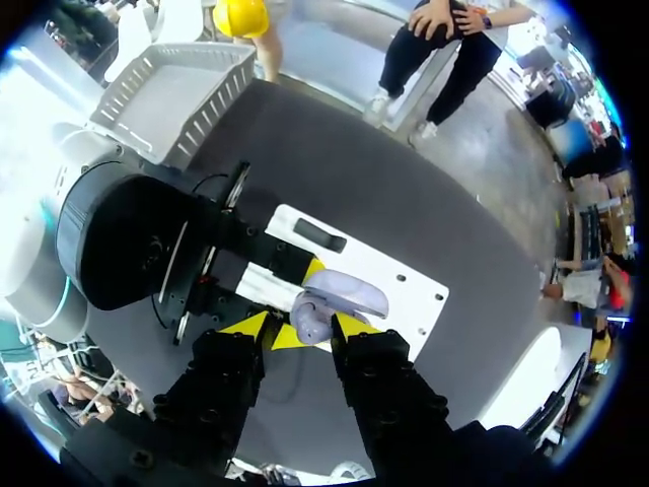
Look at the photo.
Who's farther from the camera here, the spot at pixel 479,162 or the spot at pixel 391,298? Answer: Of the spot at pixel 479,162 and the spot at pixel 391,298, the more remote from the camera is the spot at pixel 479,162.
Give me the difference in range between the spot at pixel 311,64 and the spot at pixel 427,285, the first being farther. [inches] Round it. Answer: Seen from the camera, the spot at pixel 311,64 lies further off than the spot at pixel 427,285 by about 29 inches.
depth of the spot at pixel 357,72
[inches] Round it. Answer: The z-distance from the camera to the spot at pixel 357,72 is 39 inches.
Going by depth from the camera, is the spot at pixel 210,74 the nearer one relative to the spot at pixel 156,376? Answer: No.
